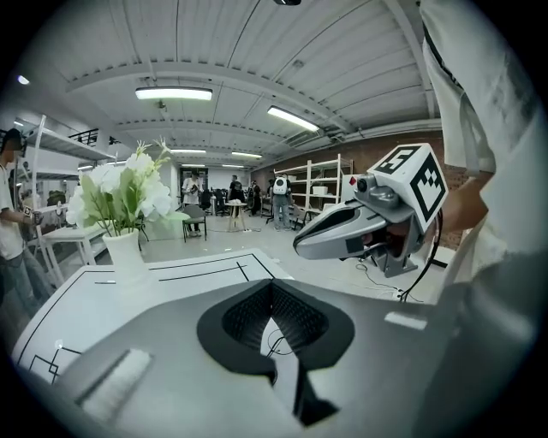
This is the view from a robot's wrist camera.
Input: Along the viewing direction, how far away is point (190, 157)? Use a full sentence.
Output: The estimated depth of point (190, 157) from the camera is 4.76 m.
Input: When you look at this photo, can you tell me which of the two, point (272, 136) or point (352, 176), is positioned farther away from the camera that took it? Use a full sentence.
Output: Comparing point (272, 136) with point (352, 176), the object at greater depth is point (272, 136).
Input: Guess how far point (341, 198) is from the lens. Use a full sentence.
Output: The depth of point (341, 198) is 2.79 m.
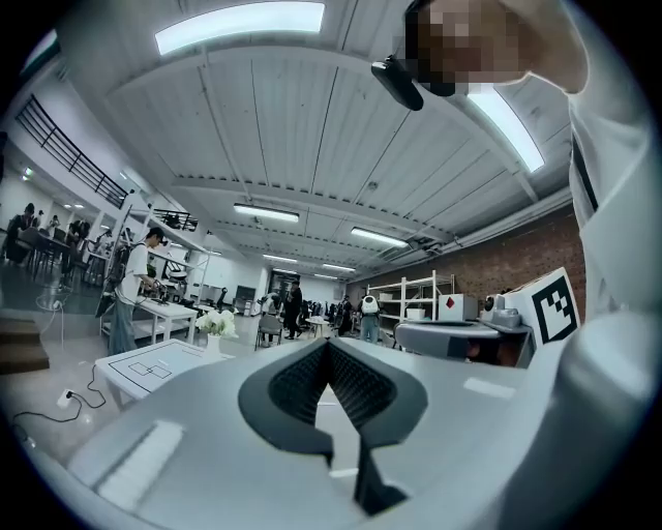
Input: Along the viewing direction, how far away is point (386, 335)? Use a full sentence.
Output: The estimated depth of point (386, 335) from the camera is 2.97 m.
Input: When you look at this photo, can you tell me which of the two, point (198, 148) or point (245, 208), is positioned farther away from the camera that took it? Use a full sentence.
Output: Comparing point (198, 148) with point (245, 208), the object at greater depth is point (245, 208).
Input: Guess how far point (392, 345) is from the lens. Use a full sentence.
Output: The depth of point (392, 345) is 2.80 m.
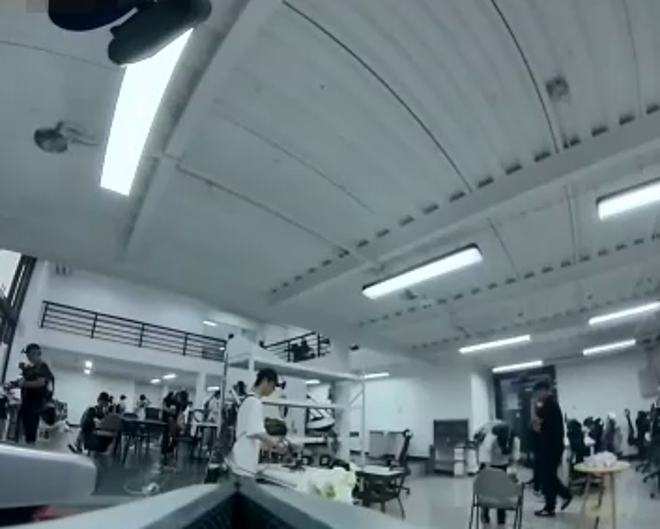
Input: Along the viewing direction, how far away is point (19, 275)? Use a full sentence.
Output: The estimated depth of point (19, 275) from the camera is 3.56 m.
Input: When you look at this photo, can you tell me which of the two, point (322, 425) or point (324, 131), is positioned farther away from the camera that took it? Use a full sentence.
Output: Comparing point (322, 425) with point (324, 131), the object at greater depth is point (322, 425).
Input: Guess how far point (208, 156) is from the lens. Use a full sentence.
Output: The depth of point (208, 156) is 1.90 m.
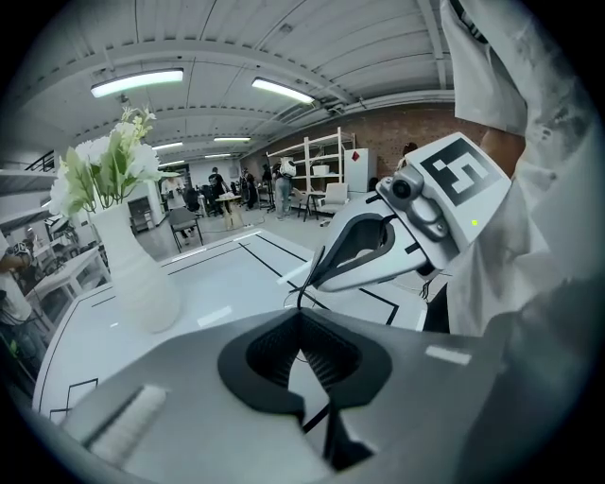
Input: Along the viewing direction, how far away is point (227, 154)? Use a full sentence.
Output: The estimated depth of point (227, 154) from the camera is 4.97 m.
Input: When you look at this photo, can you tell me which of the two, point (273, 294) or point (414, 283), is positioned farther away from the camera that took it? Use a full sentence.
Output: Comparing point (273, 294) with point (414, 283), the object at greater depth is point (414, 283).
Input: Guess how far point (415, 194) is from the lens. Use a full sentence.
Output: The depth of point (415, 194) is 0.10 m.
